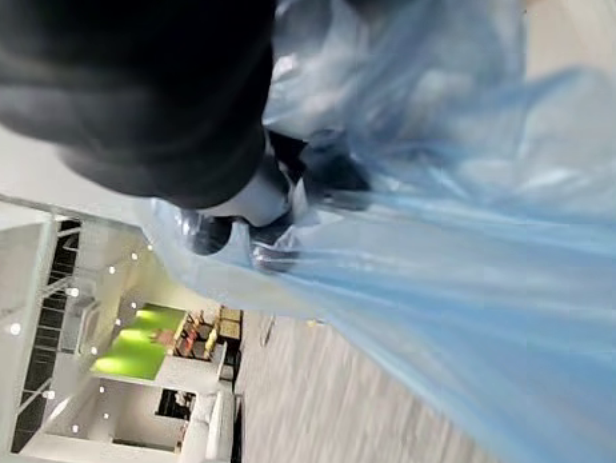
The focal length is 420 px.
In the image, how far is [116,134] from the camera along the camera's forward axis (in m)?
0.054

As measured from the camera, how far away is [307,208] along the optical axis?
14.3cm

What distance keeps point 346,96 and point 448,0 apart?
42mm

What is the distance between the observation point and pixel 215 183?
7.6cm

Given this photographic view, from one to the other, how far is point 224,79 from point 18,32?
0.025 metres

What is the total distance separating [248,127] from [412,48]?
9.4cm

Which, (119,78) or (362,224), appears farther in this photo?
(362,224)

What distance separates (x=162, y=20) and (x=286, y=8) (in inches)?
2.70

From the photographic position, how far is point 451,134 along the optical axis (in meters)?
0.170

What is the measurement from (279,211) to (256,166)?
3.6 cm

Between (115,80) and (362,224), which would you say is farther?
(362,224)

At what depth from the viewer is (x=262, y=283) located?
14.8 cm

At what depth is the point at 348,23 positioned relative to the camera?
0.119 meters

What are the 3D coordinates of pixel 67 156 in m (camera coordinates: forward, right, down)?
(0.060, -0.037, -0.011)

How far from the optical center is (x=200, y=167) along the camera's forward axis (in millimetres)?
68

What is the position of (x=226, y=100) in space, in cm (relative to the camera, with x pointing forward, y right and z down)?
(5.9, -1.2, -1.9)

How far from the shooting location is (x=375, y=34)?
127 millimetres

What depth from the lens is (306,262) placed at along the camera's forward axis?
14.2 cm

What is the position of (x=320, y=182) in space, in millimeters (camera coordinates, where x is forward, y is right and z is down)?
(142, 4, -17)
